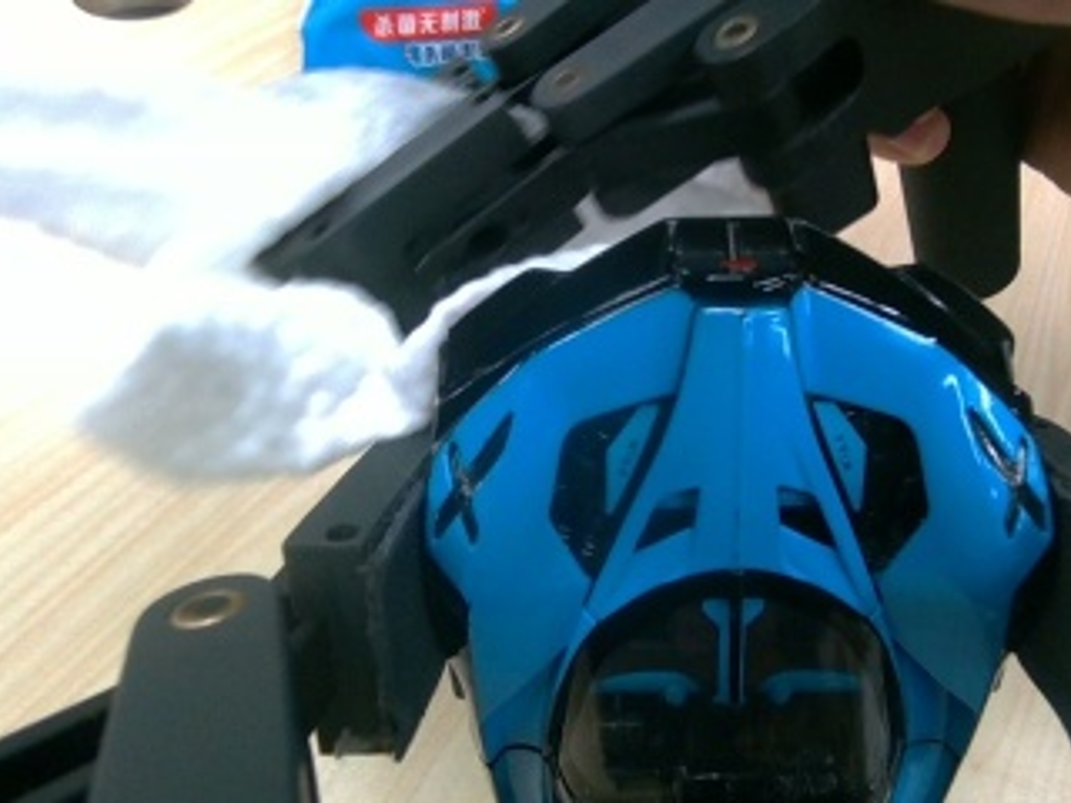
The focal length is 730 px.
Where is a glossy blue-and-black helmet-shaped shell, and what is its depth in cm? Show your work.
Pixel: (737, 513)
Opposite edges: (423, 508), (1049, 508)
Span in pixels = 1049 - 423 = 626 px
Physical span ~ 6.2 cm
Distance = focal length * physical span / span in pixels = 730 * 6.2 / 626 = 7.2 cm
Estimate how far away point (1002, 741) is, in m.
0.194
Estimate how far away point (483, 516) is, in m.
0.070
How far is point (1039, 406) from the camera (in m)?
0.269
